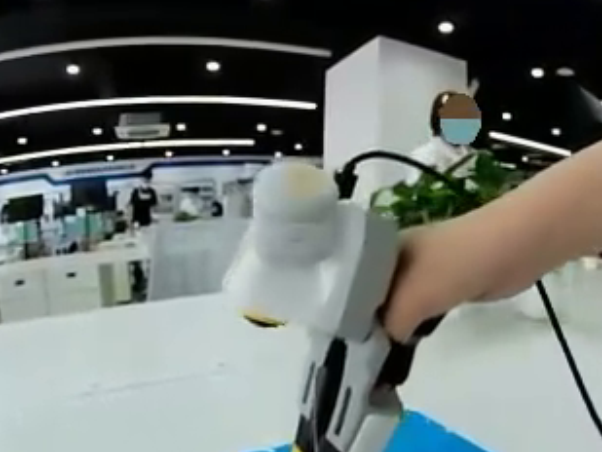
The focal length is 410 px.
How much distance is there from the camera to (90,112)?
15.249 ft

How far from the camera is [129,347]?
69.6 centimetres

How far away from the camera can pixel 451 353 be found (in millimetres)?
582

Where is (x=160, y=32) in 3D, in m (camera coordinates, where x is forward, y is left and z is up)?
(3.190, 1.299, 1.688)

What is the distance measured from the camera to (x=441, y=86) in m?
3.303

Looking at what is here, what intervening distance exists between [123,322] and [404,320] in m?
0.847

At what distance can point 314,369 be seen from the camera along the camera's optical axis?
24.1cm

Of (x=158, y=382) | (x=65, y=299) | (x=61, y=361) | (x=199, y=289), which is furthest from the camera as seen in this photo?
(x=65, y=299)

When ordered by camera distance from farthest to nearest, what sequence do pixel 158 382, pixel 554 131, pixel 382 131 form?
pixel 554 131 > pixel 382 131 > pixel 158 382

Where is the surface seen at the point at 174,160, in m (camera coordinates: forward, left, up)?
(5.165, 1.665, 0.866)

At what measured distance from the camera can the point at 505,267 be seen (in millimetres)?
177

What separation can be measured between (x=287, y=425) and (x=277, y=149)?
16.592 ft

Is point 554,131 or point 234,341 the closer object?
point 234,341

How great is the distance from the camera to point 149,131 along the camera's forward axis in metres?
5.034

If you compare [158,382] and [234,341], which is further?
[234,341]

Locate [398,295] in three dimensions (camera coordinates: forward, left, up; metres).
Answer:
(0.192, -0.046, -0.033)

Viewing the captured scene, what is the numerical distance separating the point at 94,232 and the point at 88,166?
87.3cm

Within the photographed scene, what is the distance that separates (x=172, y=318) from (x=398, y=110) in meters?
2.747

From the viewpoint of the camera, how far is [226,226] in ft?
5.981

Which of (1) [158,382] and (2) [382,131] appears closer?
(1) [158,382]

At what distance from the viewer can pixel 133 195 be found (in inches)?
191.27

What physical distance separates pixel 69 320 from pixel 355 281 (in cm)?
99.3

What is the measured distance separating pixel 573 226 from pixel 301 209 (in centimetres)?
12.5
